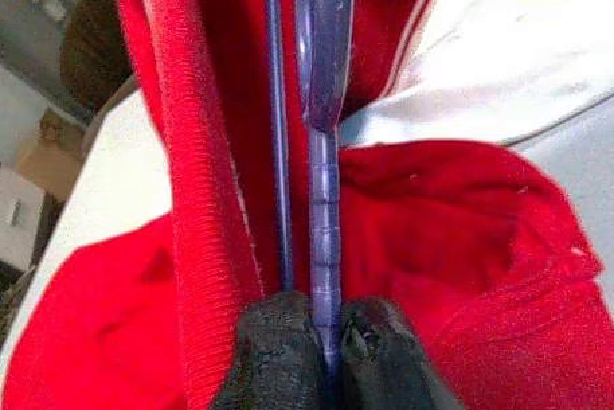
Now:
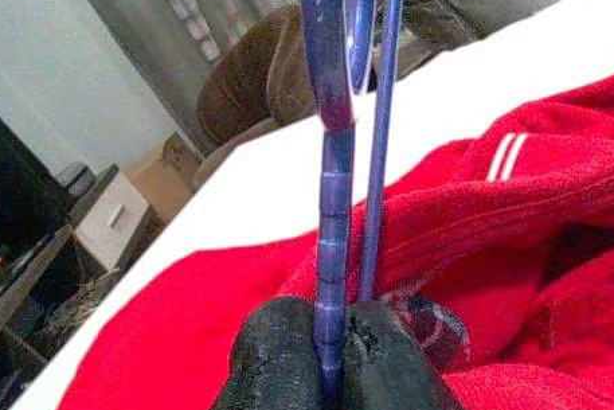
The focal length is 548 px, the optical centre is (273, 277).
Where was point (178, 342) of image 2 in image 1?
[89, 347]
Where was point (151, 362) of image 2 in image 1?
[69, 374]
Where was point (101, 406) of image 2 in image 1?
out of view
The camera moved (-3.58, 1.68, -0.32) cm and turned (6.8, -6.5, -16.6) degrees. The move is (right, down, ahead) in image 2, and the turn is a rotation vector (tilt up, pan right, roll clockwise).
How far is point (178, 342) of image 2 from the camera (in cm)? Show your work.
In image 1: (89, 347)
Lens distortion: small
Without the rotation = (89, 347) rotated by (-6.8, 6.5, 16.6) degrees = (132, 364)
Shift in x = 132 - 178 = -46 px
Pixels from centre = 132 - 273 = -141 px
Depth = (focal length * move right - pixels from centre * move ahead) / shift = (548 * (-3.58) - (-141) * (-0.32)) / (-46) = (-1961.84 - 45.12) / (-46) = -2006.96 / (-46) = 43.6 cm
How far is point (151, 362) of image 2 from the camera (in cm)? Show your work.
In image 1: (69, 374)
Lens distortion: small
Without the rotation = (69, 374) rotated by (-6.8, 6.5, 16.6) degrees = (105, 384)
Shift in x = 105 - 151 = -46 px
Pixels from centre = 105 - 273 = -168 px
Depth = (focal length * move right - pixels from centre * move ahead) / shift = (548 * (-3.58) - (-168) * (-0.32)) / (-46) = (-1961.84 - 53.76) / (-46) = -2015.6 / (-46) = 43.8 cm
